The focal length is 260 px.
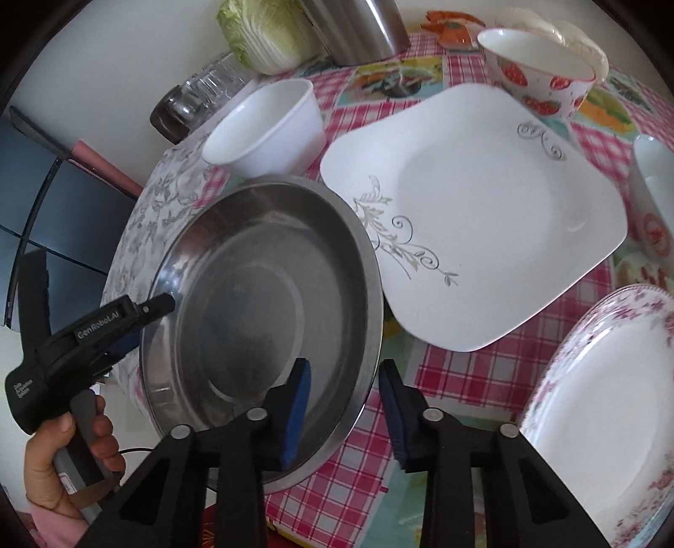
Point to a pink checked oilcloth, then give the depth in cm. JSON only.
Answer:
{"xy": [458, 371], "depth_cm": 12.5}

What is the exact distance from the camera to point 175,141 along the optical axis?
0.371 m

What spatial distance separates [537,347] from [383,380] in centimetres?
9.1

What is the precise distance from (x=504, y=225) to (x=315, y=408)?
0.160 m

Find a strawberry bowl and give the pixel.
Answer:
(543, 76)

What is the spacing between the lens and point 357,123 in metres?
0.207

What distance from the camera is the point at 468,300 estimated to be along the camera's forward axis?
0.118 m

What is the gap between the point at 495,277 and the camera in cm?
12.2

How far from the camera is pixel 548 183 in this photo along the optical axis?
11.8 cm

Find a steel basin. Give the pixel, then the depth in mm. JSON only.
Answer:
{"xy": [269, 304], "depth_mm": 185}

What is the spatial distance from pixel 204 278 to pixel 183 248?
38 mm

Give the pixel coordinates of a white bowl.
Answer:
[269,126]

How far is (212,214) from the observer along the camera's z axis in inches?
8.14

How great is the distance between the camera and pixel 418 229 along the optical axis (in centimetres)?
15.0

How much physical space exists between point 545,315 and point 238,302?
216mm

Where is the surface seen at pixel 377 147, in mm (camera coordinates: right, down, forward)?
(26, -109, 165)

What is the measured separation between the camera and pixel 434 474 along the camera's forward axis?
53 mm

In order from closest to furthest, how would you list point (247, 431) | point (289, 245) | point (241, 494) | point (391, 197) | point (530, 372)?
point (241, 494), point (247, 431), point (530, 372), point (391, 197), point (289, 245)

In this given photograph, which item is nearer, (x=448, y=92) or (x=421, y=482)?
(x=421, y=482)

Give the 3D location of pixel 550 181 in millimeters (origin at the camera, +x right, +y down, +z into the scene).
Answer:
(139, -77, 117)

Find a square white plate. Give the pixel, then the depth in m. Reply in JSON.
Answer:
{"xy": [476, 210], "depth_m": 0.138}

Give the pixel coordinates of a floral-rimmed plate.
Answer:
(597, 400)

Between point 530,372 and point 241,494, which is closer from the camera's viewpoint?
point 241,494
